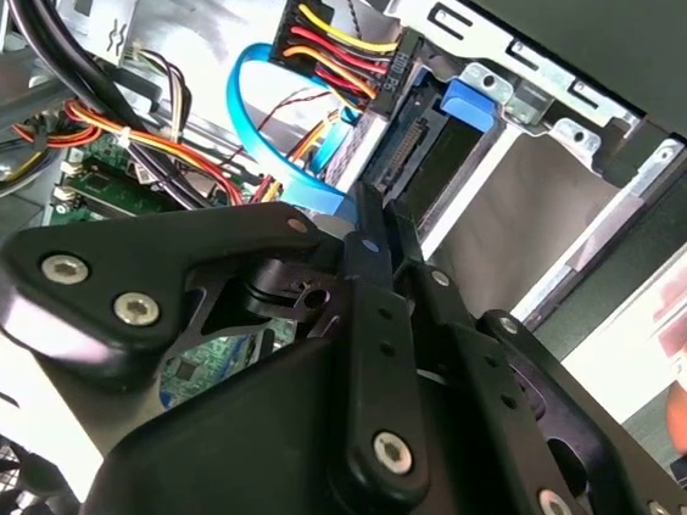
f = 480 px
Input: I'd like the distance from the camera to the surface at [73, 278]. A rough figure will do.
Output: 0.07 m
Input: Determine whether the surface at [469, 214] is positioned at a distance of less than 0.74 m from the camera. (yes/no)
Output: yes
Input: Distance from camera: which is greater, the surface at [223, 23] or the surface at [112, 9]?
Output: the surface at [223, 23]
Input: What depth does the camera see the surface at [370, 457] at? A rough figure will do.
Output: 0.06 m
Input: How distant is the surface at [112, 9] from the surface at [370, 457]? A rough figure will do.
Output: 0.25 m
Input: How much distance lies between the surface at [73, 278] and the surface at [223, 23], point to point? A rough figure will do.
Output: 0.26 m
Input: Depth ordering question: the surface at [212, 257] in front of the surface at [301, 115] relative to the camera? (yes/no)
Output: yes
